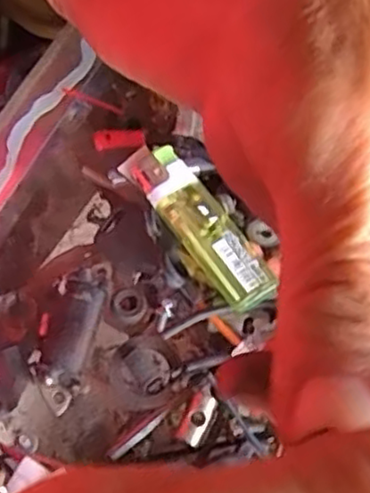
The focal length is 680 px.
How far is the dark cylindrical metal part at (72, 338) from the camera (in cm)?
29.1
